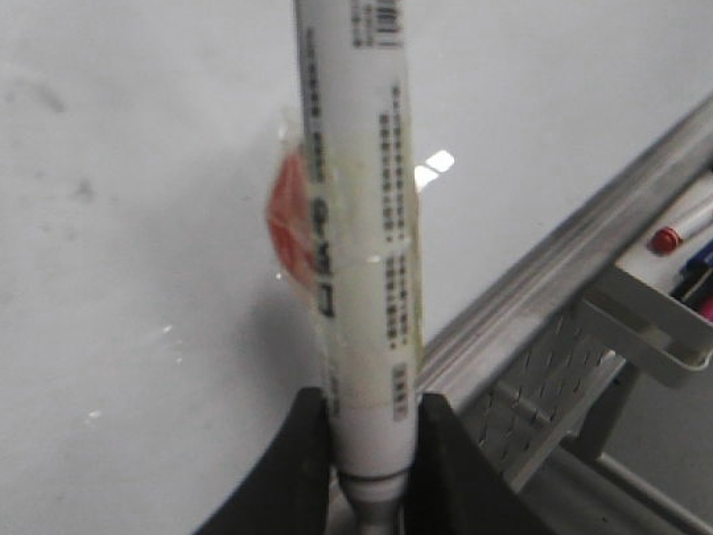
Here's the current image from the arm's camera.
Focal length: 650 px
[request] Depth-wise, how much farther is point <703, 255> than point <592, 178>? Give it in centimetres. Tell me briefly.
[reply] Around 19.4 centimeters, I think.
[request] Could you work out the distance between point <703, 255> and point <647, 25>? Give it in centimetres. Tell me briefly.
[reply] ~22.0 centimeters
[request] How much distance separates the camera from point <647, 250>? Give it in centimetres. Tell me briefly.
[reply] Depth: 41.0 centimeters.
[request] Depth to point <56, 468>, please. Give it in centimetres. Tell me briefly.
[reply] Somewhere near 12.6 centimeters.
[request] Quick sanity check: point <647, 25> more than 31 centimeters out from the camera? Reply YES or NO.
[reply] NO.
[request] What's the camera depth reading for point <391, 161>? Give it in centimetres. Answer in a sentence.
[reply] That's 9.0 centimeters.
